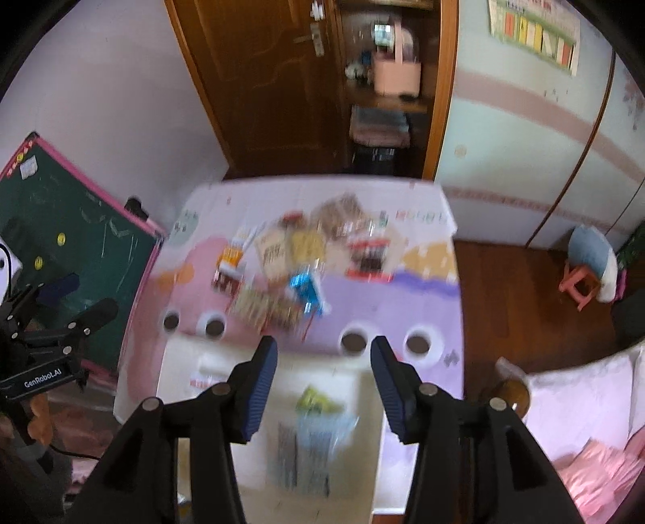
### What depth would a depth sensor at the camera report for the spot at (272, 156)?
153.4 centimetres from the camera.

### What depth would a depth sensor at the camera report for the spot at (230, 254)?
45.6 centimetres from the camera.

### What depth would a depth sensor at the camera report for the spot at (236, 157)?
157.3 centimetres from the camera.

